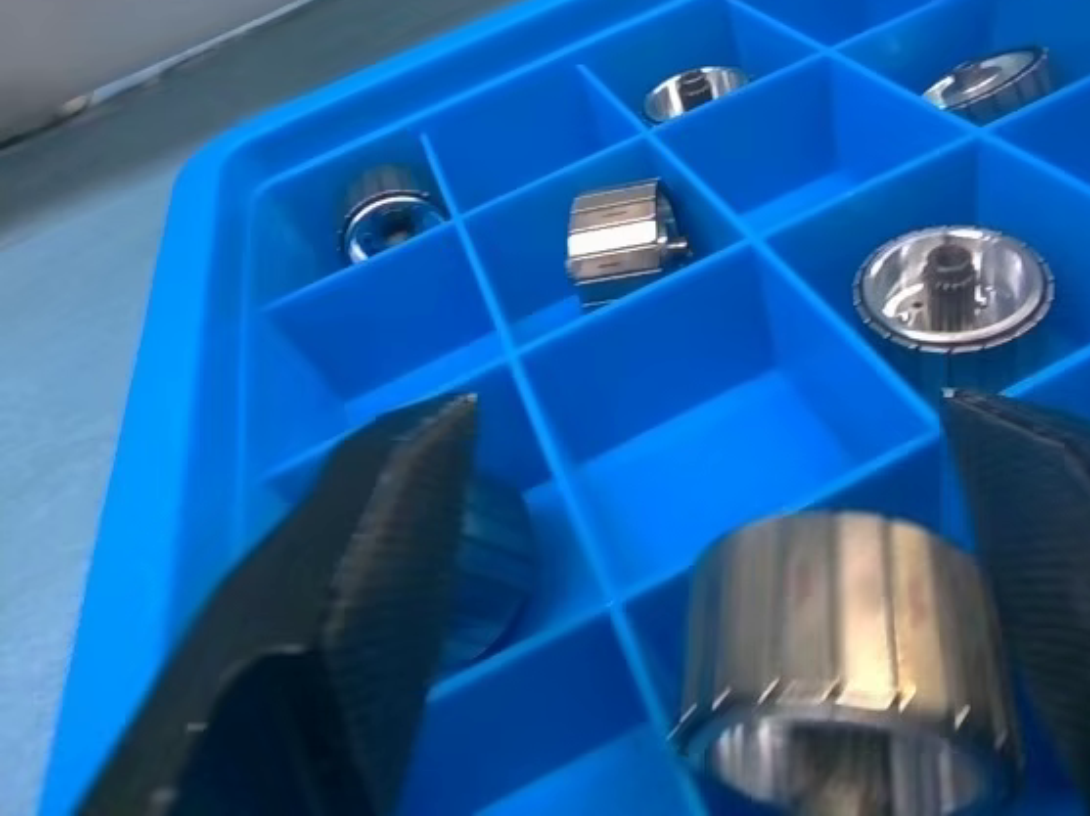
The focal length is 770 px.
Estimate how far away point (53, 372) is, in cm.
27.4
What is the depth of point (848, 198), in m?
0.15
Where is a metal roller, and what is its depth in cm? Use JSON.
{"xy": [846, 687], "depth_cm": 7.4}
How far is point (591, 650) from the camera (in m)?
0.11
